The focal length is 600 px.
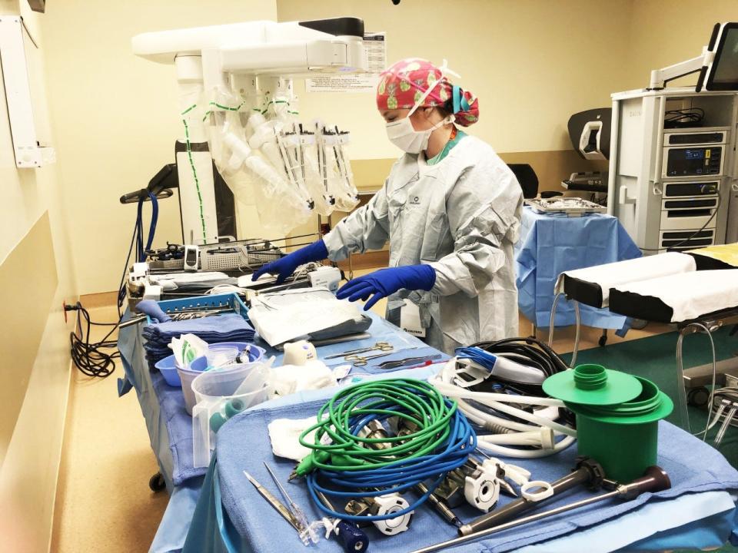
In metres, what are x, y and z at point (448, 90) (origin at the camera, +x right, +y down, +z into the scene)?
(0.26, -0.60, 1.95)

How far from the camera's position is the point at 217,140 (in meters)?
2.44

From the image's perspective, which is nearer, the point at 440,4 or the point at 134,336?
the point at 134,336

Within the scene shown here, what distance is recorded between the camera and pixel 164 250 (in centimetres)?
251

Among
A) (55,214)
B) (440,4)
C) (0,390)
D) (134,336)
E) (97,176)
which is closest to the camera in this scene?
(0,390)

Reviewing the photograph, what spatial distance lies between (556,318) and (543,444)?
2.87 metres

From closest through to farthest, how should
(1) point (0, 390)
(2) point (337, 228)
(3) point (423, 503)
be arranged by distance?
1. (3) point (423, 503)
2. (1) point (0, 390)
3. (2) point (337, 228)

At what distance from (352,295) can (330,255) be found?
550 mm

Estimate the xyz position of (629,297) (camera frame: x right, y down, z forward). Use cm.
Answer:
(93, 8, 215)

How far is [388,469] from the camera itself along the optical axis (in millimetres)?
820

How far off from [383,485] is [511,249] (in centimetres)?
132

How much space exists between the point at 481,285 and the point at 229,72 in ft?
4.54

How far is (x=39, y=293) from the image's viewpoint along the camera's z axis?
7.70 feet

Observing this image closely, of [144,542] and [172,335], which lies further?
[144,542]

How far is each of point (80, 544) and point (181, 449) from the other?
1.26m

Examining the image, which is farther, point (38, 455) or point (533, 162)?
point (533, 162)

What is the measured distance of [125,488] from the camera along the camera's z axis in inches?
95.1

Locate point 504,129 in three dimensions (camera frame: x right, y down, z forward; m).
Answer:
(1.34, -1.46, 5.98)

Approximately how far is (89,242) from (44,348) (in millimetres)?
2311

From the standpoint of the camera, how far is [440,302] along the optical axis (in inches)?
77.7

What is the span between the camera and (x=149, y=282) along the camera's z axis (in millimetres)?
2127

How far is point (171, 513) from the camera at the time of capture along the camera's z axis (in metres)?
1.07

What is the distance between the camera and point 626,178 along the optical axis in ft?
13.5
